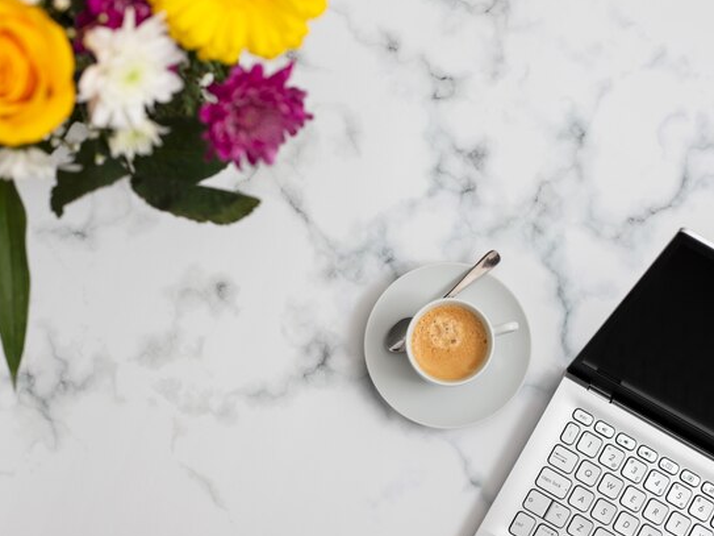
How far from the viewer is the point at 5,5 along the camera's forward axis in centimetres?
53

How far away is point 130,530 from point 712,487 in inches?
22.3

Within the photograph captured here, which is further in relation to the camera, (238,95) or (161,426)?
(161,426)

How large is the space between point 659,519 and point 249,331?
17.3 inches

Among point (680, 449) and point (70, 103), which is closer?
point (70, 103)

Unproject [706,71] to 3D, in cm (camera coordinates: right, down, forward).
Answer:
(37, -21, 97)

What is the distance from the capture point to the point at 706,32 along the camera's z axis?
974mm

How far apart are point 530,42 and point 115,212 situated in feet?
1.55

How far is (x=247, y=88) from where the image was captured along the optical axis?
591 mm

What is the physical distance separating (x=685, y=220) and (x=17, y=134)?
69 centimetres

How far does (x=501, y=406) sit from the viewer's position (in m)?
0.88

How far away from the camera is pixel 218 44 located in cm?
58

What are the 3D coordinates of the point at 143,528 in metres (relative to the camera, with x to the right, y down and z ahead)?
(-0.21, 0.25, 0.88)

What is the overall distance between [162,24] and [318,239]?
39 cm

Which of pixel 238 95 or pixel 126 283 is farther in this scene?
pixel 126 283

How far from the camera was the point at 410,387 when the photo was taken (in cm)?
89

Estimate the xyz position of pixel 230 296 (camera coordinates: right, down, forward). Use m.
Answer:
(-0.13, 0.03, 0.91)

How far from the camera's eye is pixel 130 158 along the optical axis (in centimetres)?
63

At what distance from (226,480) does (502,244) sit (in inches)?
14.4

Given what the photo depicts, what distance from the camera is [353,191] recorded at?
0.94 m

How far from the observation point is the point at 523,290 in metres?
0.93
